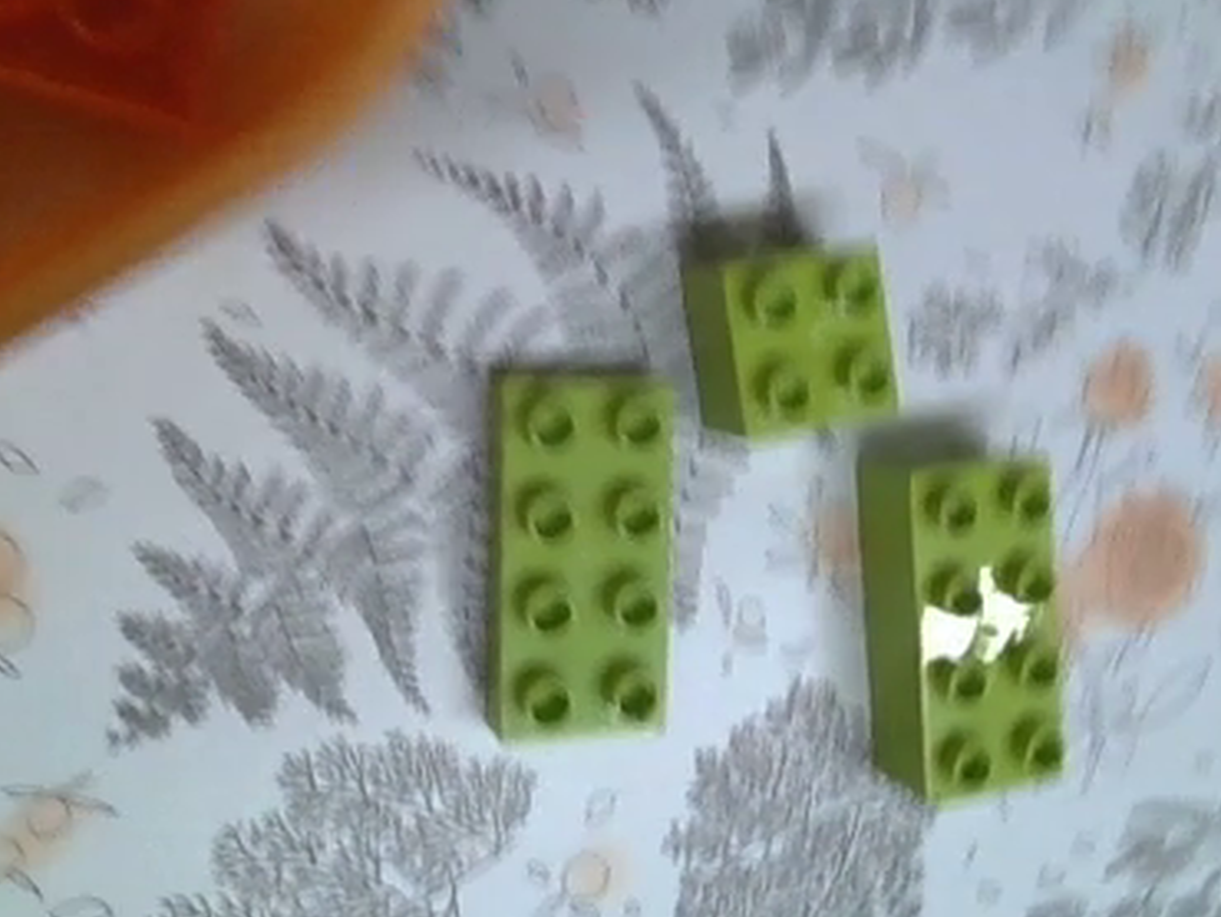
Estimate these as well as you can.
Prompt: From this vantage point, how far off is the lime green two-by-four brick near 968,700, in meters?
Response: 0.238m.

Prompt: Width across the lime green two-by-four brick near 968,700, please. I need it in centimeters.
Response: 3.6cm.

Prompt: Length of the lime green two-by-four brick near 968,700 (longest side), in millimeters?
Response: 62mm.

